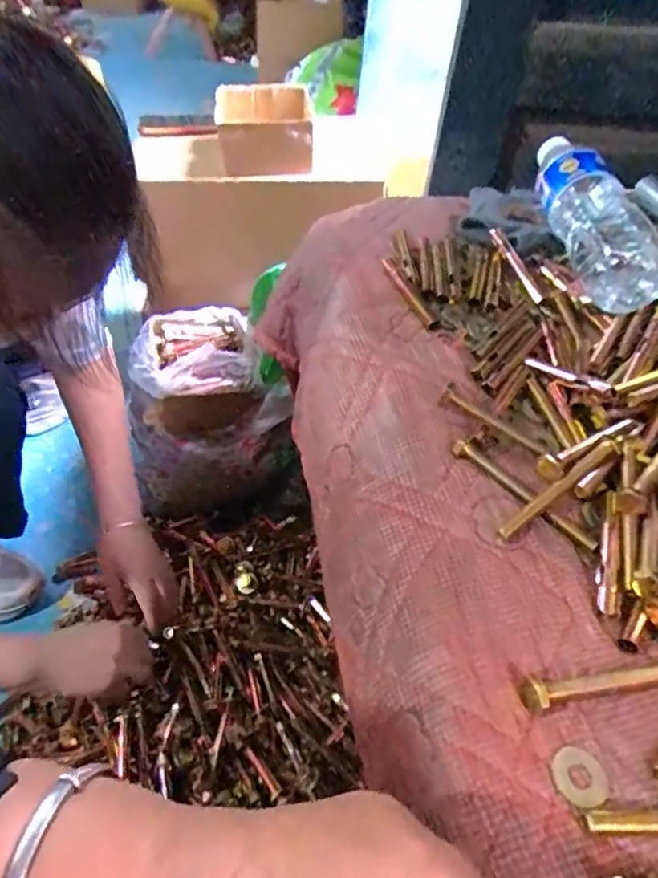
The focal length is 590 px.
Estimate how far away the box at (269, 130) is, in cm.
88.0
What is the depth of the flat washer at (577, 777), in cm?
26.7
